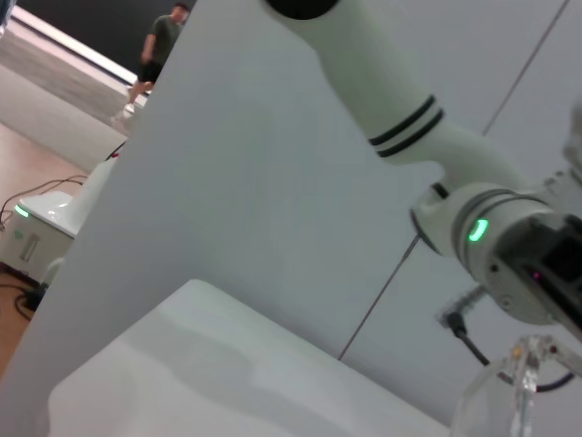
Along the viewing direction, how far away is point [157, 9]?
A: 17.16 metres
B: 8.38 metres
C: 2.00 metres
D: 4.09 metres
D: 4.09 metres
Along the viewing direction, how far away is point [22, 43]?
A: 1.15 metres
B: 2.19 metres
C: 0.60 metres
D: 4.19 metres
D: 4.19 metres
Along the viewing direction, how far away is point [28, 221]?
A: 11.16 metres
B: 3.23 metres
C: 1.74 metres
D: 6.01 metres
C: 1.74 metres
